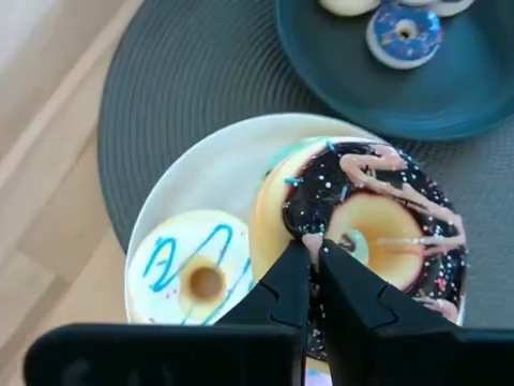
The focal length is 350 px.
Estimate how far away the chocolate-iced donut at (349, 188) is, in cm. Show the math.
Physical size ≈ 6.8 cm
Opposite edges: (258, 194), (464, 243)
Size in pixels = √((464 - 258)² + (243 - 194)²) = 212 px
Distance = focal length · physical size / size in pixels = 350 · 6.8 / 212 = 11.2 cm
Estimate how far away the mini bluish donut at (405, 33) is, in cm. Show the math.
Physical size ≈ 5.3 cm
Opposite edges: (366, 31), (440, 42)
Size in pixels = √((440 - 366)² + (42 - 31)²) = 75 px
Distance = focal length · physical size / size in pixels = 350 · 5.3 / 75 = 24.7 cm
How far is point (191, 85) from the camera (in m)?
0.247
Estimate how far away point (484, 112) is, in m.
0.240
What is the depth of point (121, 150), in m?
0.232
